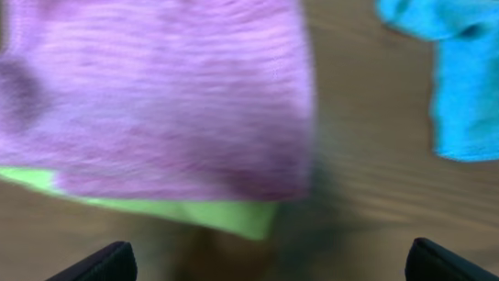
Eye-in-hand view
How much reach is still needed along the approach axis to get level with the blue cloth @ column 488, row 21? 25.5 centimetres.
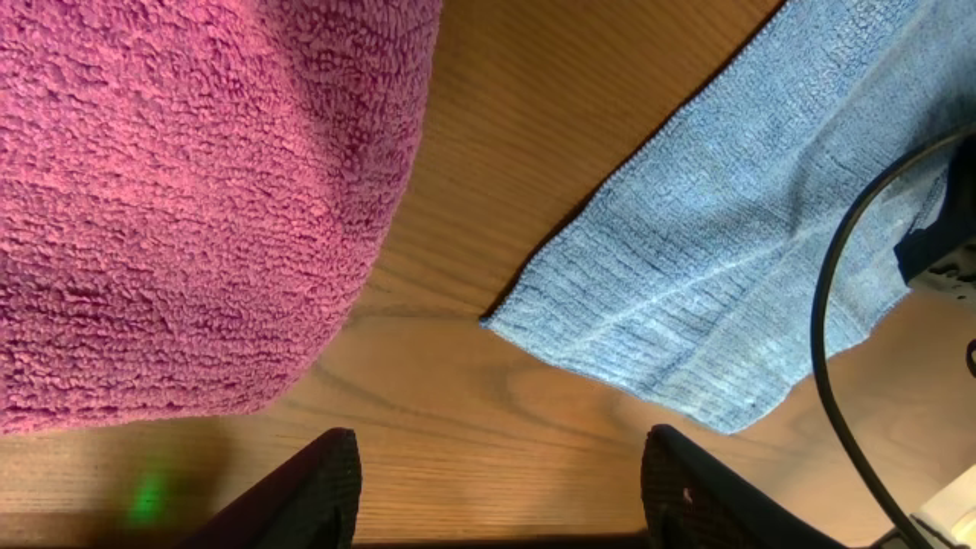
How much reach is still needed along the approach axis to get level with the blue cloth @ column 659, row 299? 18.1 centimetres.
